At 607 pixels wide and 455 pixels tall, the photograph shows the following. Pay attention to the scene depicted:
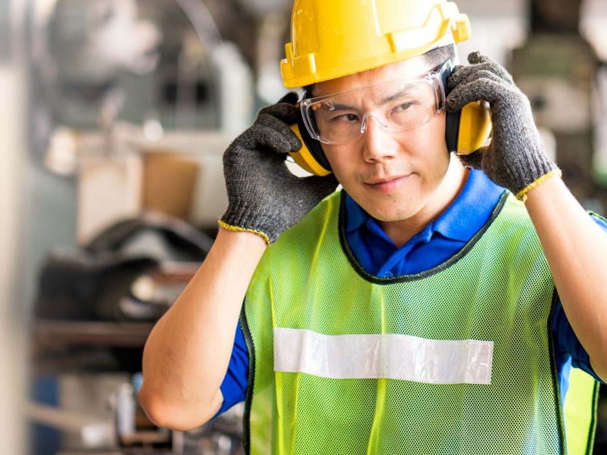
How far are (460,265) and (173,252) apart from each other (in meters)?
2.09

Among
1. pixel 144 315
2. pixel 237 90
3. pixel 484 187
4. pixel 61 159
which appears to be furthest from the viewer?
pixel 237 90

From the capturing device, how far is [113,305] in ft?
10.6

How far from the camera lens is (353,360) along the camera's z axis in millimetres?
1713

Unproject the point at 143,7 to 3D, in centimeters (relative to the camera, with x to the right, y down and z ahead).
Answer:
(-91, -125, 575)

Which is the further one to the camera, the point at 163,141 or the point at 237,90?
the point at 237,90

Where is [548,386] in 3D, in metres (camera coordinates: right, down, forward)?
(0.40, 0.26, 1.63)

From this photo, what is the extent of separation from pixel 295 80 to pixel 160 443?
5.68 ft

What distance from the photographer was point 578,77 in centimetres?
564

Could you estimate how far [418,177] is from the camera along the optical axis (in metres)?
1.69

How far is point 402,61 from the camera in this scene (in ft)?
5.47

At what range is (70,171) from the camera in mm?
4051

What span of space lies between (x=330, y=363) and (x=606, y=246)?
513 mm

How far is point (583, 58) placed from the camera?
5660 mm

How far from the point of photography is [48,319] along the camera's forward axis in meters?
3.32

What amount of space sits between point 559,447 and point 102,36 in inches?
122

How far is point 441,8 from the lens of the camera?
1723 millimetres

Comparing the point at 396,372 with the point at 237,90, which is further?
the point at 237,90

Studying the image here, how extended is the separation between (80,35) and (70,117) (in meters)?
0.44

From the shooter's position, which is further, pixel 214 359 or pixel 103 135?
pixel 103 135

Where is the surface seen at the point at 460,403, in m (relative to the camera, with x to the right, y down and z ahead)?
(0.26, 0.29, 1.66)

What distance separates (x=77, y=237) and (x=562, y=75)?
3.00m

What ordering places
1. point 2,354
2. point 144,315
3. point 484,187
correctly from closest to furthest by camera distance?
point 2,354
point 484,187
point 144,315
